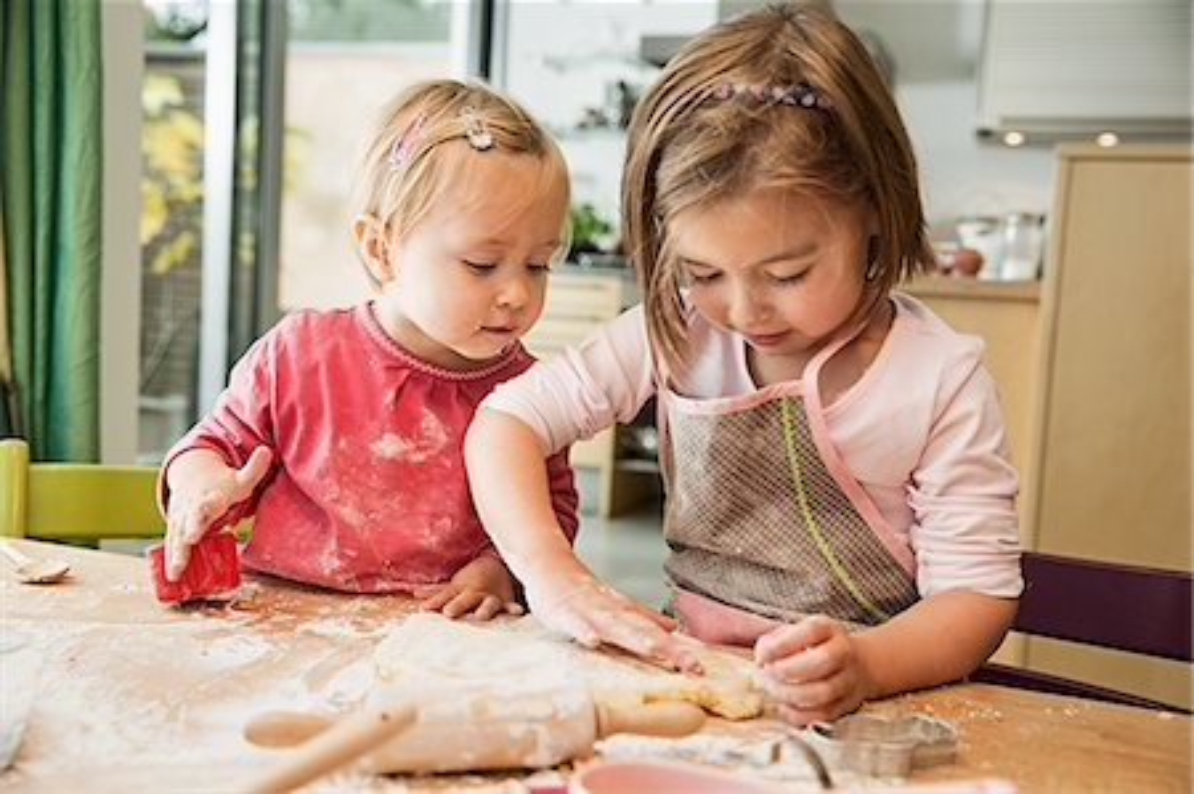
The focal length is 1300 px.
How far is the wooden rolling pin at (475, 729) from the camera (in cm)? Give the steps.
Opposite edges: (246, 740), (708, 717)
Real size across the view ~ 25.2 cm
Size in pixels = sqrt((708 - 246)**2 + (740 - 717)**2) = 463 px
Depth = focal length * real size / size in pixels = 1300 * 25.2 / 463 = 70.8 cm
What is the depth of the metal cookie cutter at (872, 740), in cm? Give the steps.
Opposite edges: (803, 737), (957, 737)
Real size across the view ~ 8.9 cm
Size in pixels = 957 - 803 = 154 px
Depth = focal length * real size / size in pixels = 1300 * 8.9 / 154 = 75.1 cm
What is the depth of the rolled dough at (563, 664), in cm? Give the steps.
Opposite edges: (375, 647), (753, 682)
Real size across the view ~ 24.6 cm
Size in pixels = sqrt((753 - 375)**2 + (682 - 647)**2) = 380 px
Depth = focal length * real size / size in pixels = 1300 * 24.6 / 380 = 84.2 cm
